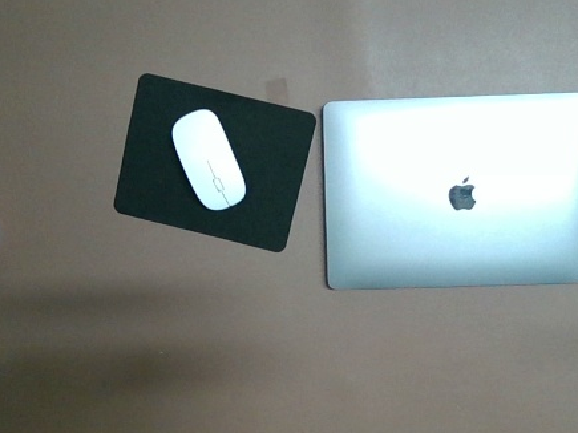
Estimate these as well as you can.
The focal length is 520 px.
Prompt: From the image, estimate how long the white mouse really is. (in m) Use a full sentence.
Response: The span of the white mouse along its longest direction is 0.109 metres.

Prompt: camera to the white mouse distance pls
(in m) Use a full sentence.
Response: The distance between the lens and the white mouse is 0.565 metres.

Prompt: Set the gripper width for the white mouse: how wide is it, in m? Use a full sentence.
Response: Width-wise, the white mouse comes in at 0.056 metres.

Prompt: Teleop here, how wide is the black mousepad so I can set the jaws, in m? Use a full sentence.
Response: The black mousepad is roughly 0.205 metres across.

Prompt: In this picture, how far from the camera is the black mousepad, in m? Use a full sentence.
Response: Seen from the camera, the black mousepad lies at a depth of 0.582 metres.

